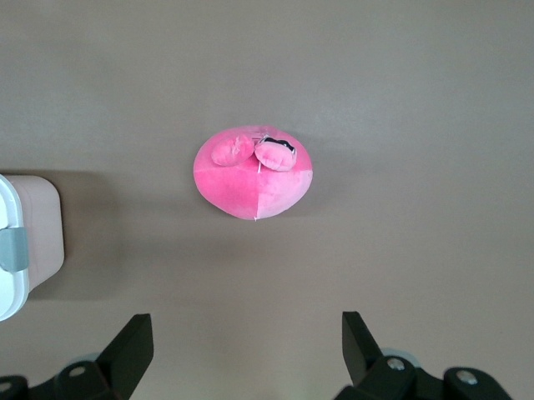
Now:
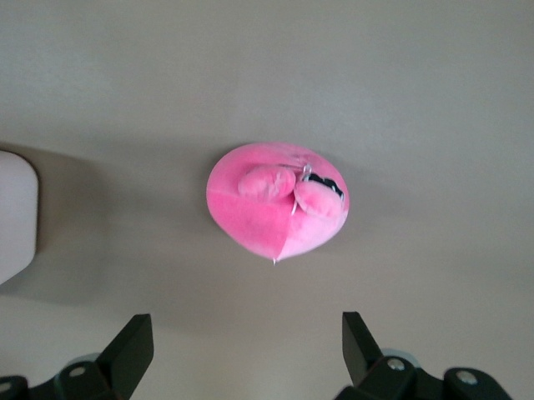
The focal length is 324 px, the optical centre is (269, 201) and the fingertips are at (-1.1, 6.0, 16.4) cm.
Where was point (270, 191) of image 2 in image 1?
[233, 151]
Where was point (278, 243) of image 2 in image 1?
[253, 200]
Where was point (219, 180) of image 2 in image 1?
[200, 161]
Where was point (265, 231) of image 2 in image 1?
[241, 191]
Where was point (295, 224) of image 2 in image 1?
[263, 180]
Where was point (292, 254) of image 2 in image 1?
[269, 210]
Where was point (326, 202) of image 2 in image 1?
[279, 154]
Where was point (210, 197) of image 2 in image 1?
[196, 176]
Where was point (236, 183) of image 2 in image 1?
[210, 155]
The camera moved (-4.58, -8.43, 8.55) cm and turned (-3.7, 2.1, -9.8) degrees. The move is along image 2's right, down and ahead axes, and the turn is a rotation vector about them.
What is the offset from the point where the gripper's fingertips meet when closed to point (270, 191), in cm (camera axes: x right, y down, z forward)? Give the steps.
Same point in image 1: (233, 151)
Lens distortion: small
With the camera's turn undone = (233, 151) rotated by (3.7, -2.1, 9.8) degrees = (231, 123)
Shift in y = 123 − 191 = -68 px
Pixels from centre = 123 − 201 = -78 px
Depth = (focal length × move down − pixels from centre × move ahead) / shift = (324 × (-8.43) − (-78) × 8.55) / (-68) = (-2731.32 − (-666.9)) / (-68) = -2064.42 / (-68) = 30.4 cm
Right of the camera = (x − centre x) × depth / focal length = (270 − 269) × 30.4 / 324 = 0.1 cm
Down from the camera = (y − centre y) × depth / focal length = (191 − 201) × 30.4 / 324 = -0.9 cm
Offset = (right, down, depth) − fingertips = (0.1, -0.9, 30.4) − (-1.1, 6.0, 16.4) = (1.2, -6.9, 14.0) cm
Between the fingers? no
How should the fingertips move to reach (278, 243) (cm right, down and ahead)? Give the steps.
Same point in image 1: (253, 200)
Lens distortion: small
With the camera's turn undone = (253, 200) rotated by (3.7, -2.1, 9.8) degrees = (243, 175)
Shift in y = 175 − 243 = -68 px
Pixels from centre = 175 − 201 = -26 px
Depth = (focal length × move down − pixels from centre × move ahead) / shift = (324 × (-8.43) − (-26) × 8.55) / (-68) = (-2731.32 − (-222.3)) / (-68) = -2509.02 / (-68) = 36.9 cm
Right of the camera = (x − centre x) × depth / focal length = (278 − 269) × 36.9 / 324 = 1.0 cm
Down from the camera = (y − centre y) × depth / focal length = (243 − 201) × 36.9 / 324 = 4.8 cm
Offset = (right, down, depth) − fingertips = (1.0, 4.8, 36.9) − (-1.1, 6.0, 16.4) = (2.1, -1.2, 20.5) cm
Between the fingers? no
